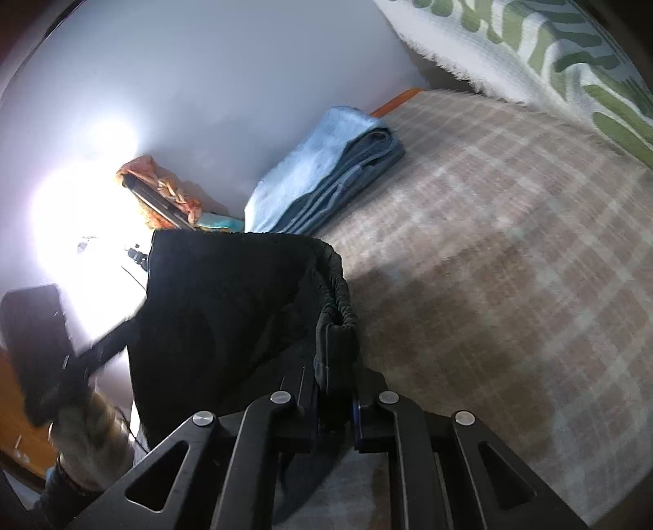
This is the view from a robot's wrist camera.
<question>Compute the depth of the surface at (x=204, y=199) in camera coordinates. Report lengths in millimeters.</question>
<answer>513</answer>
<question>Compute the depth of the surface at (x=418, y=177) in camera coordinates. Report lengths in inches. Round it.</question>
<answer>11</answer>
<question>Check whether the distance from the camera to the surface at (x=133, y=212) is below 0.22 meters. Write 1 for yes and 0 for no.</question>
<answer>0</answer>
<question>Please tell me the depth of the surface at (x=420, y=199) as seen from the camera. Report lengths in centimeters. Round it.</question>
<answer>25</answer>
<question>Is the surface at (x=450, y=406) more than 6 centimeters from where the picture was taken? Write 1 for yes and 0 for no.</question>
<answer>1</answer>
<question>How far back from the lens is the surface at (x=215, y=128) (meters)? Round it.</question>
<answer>0.41</answer>
